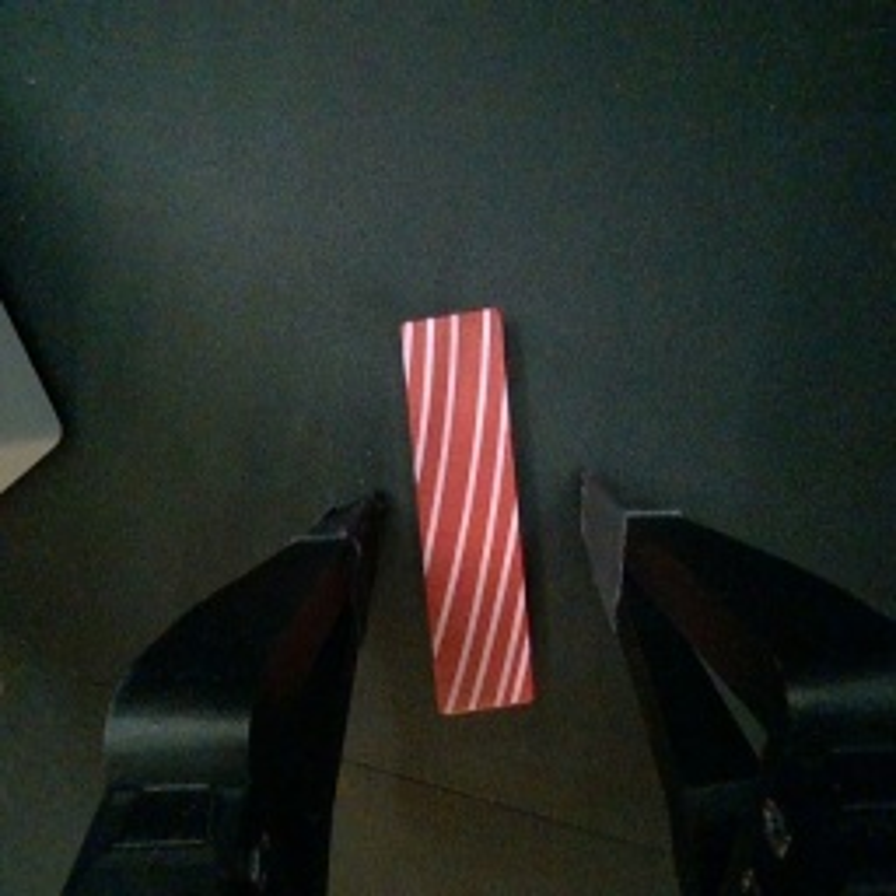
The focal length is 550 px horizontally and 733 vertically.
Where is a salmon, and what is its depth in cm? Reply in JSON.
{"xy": [467, 509], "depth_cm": 14.4}
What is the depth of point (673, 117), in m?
0.15
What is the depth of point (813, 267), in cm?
15.0
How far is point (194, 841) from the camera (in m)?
0.07
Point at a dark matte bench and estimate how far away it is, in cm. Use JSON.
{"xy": [211, 211], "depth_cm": 16.1}
